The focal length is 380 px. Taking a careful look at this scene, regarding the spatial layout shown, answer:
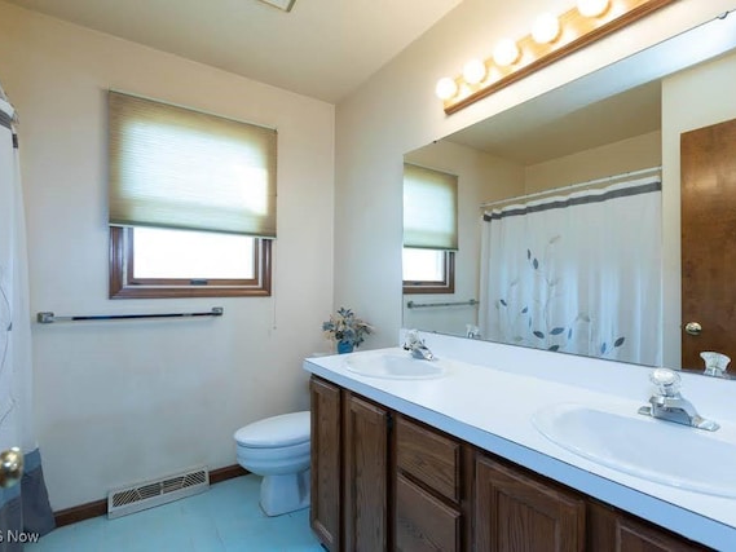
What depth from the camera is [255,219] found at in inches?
91.7

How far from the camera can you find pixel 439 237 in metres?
1.81

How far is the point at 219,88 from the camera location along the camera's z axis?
2.26m

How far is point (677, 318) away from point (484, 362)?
2.26 feet

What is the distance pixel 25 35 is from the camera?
180 cm

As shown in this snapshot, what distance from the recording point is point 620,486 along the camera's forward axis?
0.63 meters

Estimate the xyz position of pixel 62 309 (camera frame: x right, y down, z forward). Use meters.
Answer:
(-1.47, 0.16, 1.87)

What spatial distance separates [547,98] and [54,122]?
7.27 feet

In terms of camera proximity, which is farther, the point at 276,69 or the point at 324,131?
the point at 324,131

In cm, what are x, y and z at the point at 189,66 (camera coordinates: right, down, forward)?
(-101, -119, 217)

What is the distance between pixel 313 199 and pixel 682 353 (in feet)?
6.98

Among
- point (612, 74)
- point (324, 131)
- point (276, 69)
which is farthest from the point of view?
point (324, 131)

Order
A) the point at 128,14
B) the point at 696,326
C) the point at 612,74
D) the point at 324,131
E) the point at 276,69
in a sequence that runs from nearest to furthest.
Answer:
the point at 696,326
the point at 612,74
the point at 128,14
the point at 276,69
the point at 324,131

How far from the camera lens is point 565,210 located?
4.25 ft

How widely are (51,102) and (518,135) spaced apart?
7.07 ft

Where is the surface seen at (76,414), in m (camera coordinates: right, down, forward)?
(-1.43, 0.68, 1.91)

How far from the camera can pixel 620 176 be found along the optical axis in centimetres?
115

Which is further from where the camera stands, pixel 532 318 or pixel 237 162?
pixel 237 162

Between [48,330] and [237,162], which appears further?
[237,162]

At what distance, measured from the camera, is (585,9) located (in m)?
1.17

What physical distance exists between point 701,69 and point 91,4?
238cm

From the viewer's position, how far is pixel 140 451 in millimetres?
2051

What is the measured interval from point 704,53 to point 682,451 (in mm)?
1025
